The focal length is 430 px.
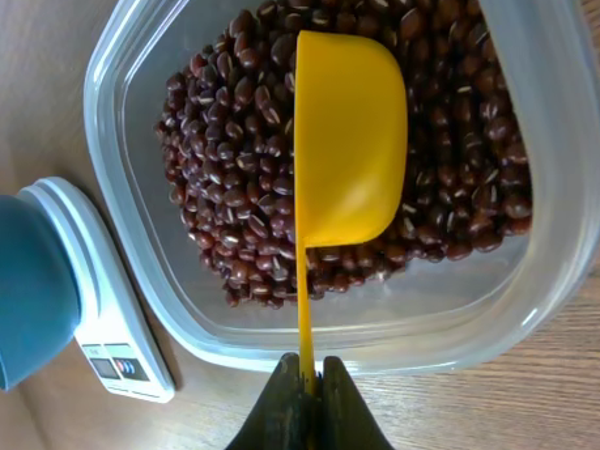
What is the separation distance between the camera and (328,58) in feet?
0.350

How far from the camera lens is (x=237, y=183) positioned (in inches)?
5.82

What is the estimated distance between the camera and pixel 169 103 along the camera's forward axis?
16.1cm

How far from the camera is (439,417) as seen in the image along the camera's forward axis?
0.609 ft

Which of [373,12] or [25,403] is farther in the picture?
[25,403]

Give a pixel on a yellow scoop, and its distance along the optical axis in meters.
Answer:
(350,136), 0.106 meters

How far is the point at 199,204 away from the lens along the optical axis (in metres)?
0.167

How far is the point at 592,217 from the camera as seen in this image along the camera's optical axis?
2.60 inches

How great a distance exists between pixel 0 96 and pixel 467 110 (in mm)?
535

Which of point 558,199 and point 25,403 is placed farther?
point 25,403

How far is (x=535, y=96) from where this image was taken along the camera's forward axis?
0.062 meters

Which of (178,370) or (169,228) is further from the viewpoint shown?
(178,370)

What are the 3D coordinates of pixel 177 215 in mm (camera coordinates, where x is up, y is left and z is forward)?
(4, 50, 177)

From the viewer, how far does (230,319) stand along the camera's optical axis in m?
0.160

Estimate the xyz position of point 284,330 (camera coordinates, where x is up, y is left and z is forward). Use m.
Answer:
(-0.033, 0.005, 0.135)

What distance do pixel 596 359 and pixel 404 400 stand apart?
0.088m

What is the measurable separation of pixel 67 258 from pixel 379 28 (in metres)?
0.324

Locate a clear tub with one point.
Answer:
(557, 267)

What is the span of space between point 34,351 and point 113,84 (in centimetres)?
27.2
